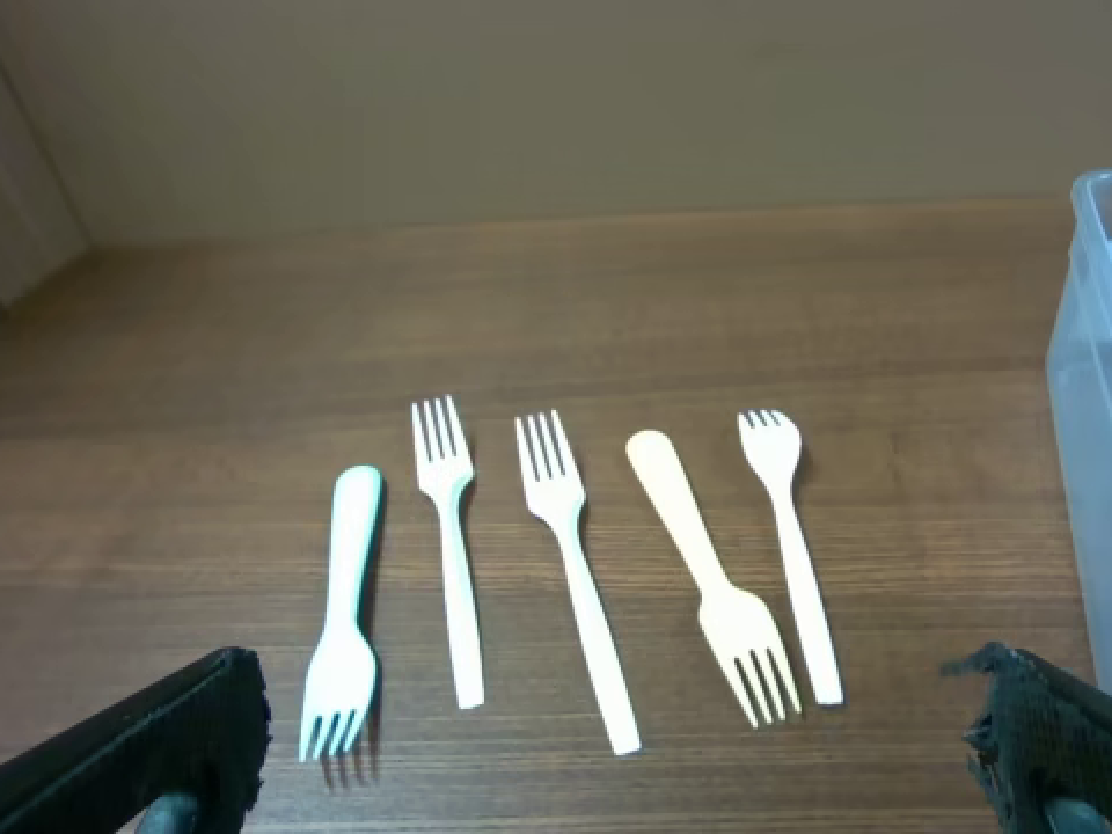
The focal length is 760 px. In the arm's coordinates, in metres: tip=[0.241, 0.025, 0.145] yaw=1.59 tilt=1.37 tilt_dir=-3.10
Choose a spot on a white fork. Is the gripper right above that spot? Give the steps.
White fork: pixel (445, 464)
Where the gripper would land: below the picture
Error right in the picture ~ -0.105 m
Error up in the picture ~ 0.228 m
Picture right, in the arm's axes = (cos(yaw), sin(yaw)) = (cos(1.59), sin(1.59)) = (-0.019, 1.000)
Picture up, in the arm's axes = (-sin(yaw), cos(yaw)) = (-1.000, -0.019)
Move = error right * picture right + error up * picture up = -0.105 * (-0.019, 1.000) + 0.228 * (-1.000, -0.019) = (-0.226, -0.109) m
New position = tip + move = (0.241, 0.025) + (-0.226, -0.109) = (0.015, -0.084) m
Distance to move = sqrt((-0.226)**2 + (-0.109)**2) = 0.251 m
Lined up (within 0.02 m)? 0.251 >= 0.02, so no
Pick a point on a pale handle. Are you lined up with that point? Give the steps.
Pale handle: pixel (652, 450)
Where the gripper would land: below the picture
Error right in the picture ~ -0.002 m
Error up in the picture ~ 0.229 m
Picture right, in the arm's axes = (cos(yaw), sin(yaw)) = (cos(1.59), sin(1.59)) = (-0.019, 1.000)
Picture up, in the arm's axes = (-sin(yaw), cos(yaw)) = (-1.000, -0.019)
Move = error right * picture right + error up * picture up = -0.002 * (-0.019, 1.000) + 0.229 * (-1.000, -0.019) = (-0.229, -0.006) m
New position = tip + move = (0.241, 0.025) + (-0.229, -0.006) = (0.012, 0.019) m
Distance to move = sqrt((-0.229)**2 + (-0.006)**2) = 0.229 m
Lined up (within 0.02 m)? 0.229 >= 0.02, so no
